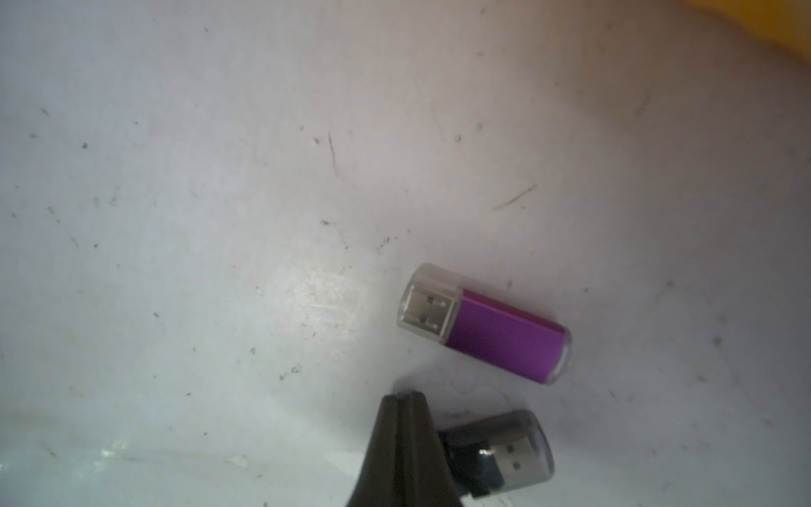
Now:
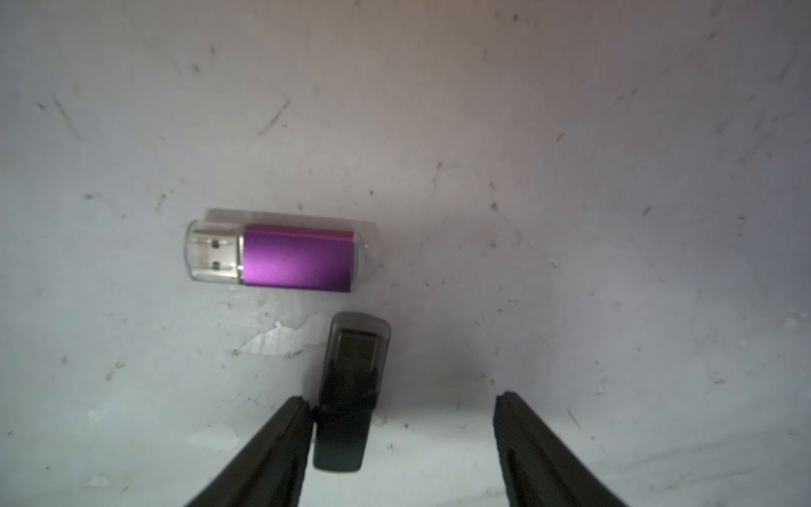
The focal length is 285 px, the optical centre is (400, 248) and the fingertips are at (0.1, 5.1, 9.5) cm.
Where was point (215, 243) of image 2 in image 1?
[430, 299]
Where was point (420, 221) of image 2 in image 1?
[627, 332]
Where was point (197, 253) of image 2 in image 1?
[411, 303]
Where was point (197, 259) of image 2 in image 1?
[408, 308]
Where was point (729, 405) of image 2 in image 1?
out of view
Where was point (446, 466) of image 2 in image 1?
out of view
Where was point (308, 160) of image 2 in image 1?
[533, 244]
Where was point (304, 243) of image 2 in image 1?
[516, 327]
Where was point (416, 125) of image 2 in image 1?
[658, 239]
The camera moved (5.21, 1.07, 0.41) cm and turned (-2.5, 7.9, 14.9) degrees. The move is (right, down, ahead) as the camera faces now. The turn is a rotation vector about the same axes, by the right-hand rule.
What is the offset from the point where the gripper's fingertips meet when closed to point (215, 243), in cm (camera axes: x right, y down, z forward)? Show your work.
In image 1: (430, 299)
Lens distortion: small
With the camera's turn undone = (430, 299) rotated by (2.5, -7.9, -14.9) degrees = (401, 282)
Shift in x = 401 - 215 = 186 px
Pixels from centre = 401 - 400 = 1 px
Depth = (focal length × move right - pixels from centre × move ahead) / shift = (285 × 5.21 - 1 × 0.41) / 186 = (1484.85 - 0.41) / 186 = 1484.44 / 186 = 8.0 cm
Right of the camera = (x - centre x) × depth / focal length = (215 - 400) × 8.0 / 285 = -5.2 cm
Down from the camera = (y - centre y) × depth / focal length = (243 - 248) × 8.0 / 285 = -0.1 cm
From the fingertips = (right, down, depth) - fingertips = (-5.2, -0.1, 8.0) - (0.1, 5.1, 9.5) = (-5.3, -5.2, -1.5) cm
Would the fingertips close on that exact spot? no
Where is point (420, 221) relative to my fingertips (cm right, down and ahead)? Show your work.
In image 1: (627, 332)
Lens distortion: small
With the camera's turn undone = (627, 332) rotated by (2.5, -7.9, -14.9) degrees = (578, 262)
Shift in x = 578 - 420 = 158 px
Pixels from centre = 578 - 400 = 178 px
Depth = (focal length × move right - pixels from centre × move ahead) / shift = (285 × 5.21 - 178 × 0.41) / 158 = (1484.85 - 72.98) / 158 = 1411.87 / 158 = 8.9 cm
Right of the camera = (x - centre x) × depth / focal length = (420 - 400) × 8.9 / 285 = 0.6 cm
Down from the camera = (y - centre y) × depth / focal length = (221 - 248) × 8.9 / 285 = -0.8 cm
From the fingertips = (right, down, depth) - fingertips = (0.6, -0.8, 8.9) - (0.1, 5.1, 9.5) = (0.5, -5.9, -0.6) cm
Would the fingertips close on that exact spot? no
